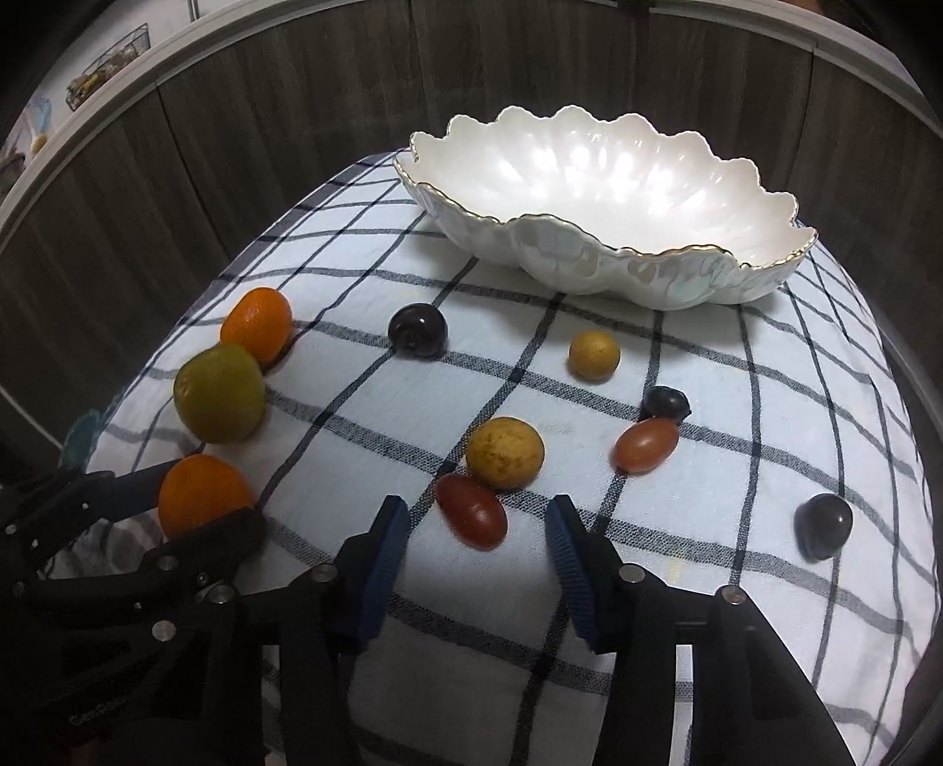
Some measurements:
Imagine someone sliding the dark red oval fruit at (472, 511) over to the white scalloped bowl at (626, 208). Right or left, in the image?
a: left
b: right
b
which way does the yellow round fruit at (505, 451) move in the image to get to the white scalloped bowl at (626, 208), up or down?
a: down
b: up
b
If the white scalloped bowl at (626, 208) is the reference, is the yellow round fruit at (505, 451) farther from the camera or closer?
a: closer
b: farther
a
